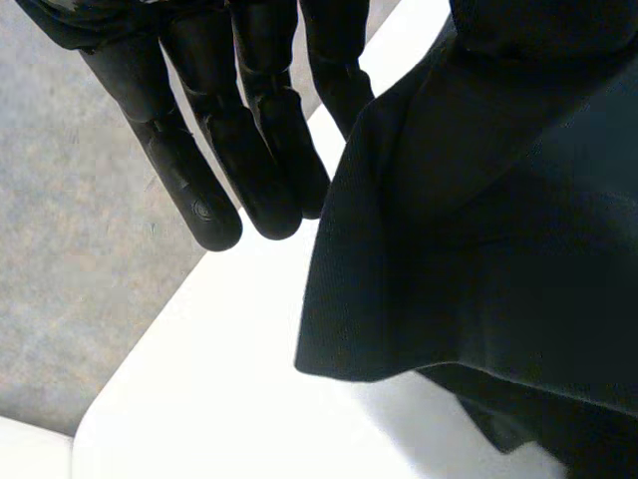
Tell me the distance from the viewpoint to the spot at pixel column 145, row 362. Use inches.
About 24.2 in
Find the distance between the spot at pixel column 65, row 347 and the spot at pixel column 43, row 191. Use inches.
About 9.7 in
i need the depth for the spot at pixel column 65, row 347
Use inches.
About 24.0 in
I'd like the distance from the camera to the spot at pixel column 82, row 261. Use inches.
About 23.5 in
